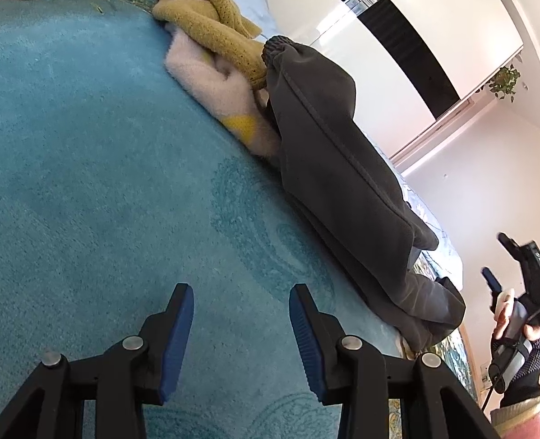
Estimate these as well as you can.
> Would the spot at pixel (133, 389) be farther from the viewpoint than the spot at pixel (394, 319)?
nope
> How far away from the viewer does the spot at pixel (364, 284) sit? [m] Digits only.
0.280
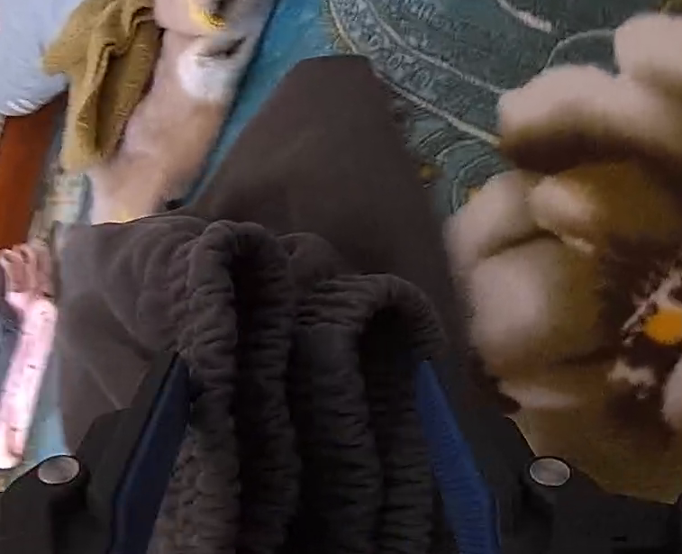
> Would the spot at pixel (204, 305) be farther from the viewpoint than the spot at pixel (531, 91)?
nope
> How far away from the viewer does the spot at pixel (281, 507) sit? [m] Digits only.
0.115
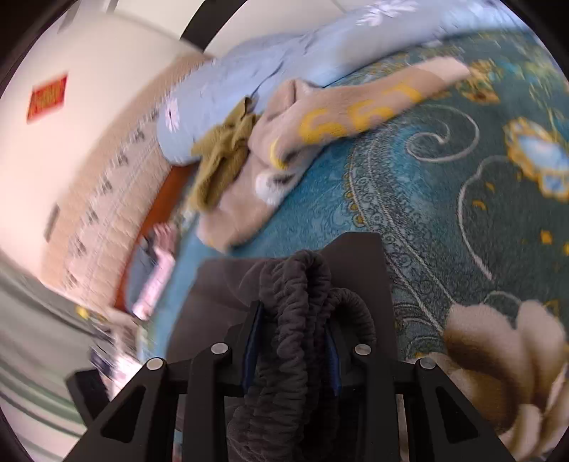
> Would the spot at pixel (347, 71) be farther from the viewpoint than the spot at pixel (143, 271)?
nope
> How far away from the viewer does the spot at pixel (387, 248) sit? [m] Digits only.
0.150
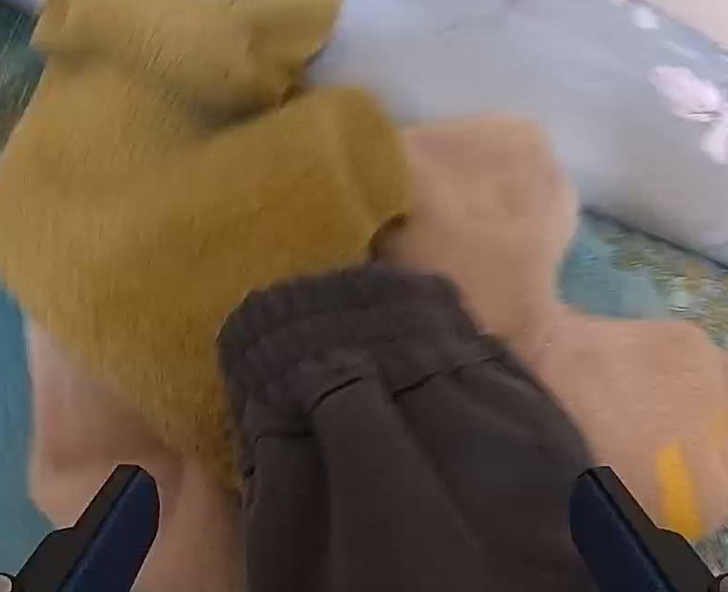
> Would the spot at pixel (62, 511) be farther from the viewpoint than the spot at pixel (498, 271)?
nope
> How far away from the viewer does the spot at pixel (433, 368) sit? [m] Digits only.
0.155
